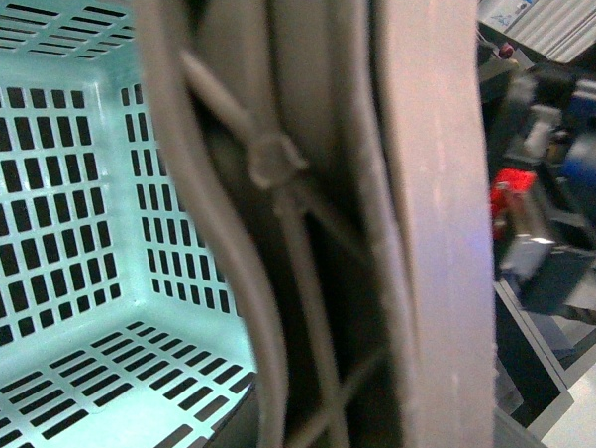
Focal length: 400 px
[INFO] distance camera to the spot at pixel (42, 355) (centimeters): 28.6
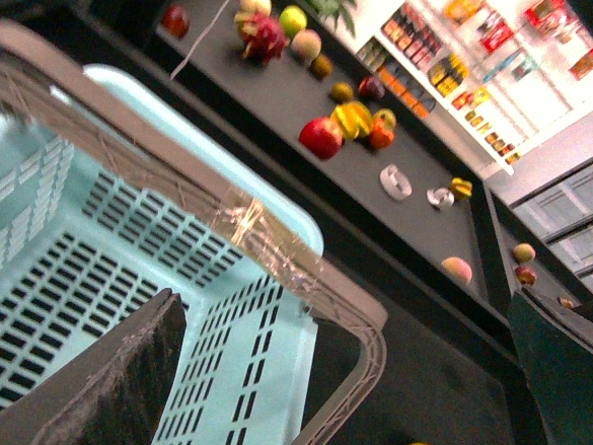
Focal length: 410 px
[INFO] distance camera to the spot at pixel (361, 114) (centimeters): 114.0
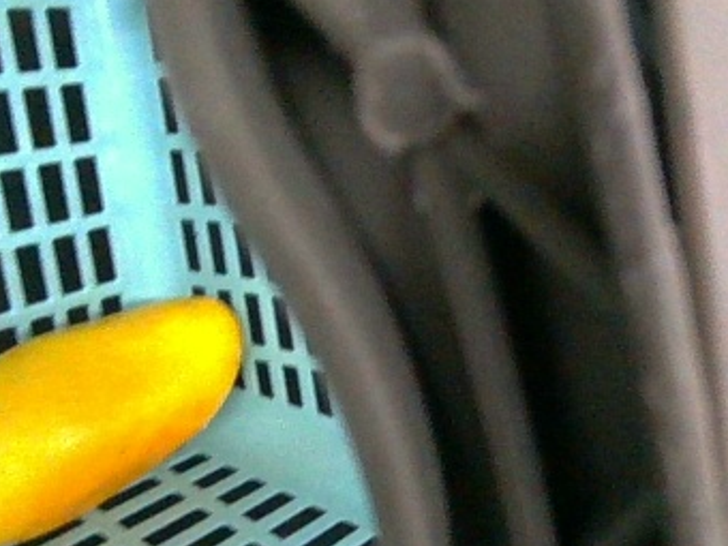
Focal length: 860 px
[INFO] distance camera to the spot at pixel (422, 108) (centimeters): 7.2
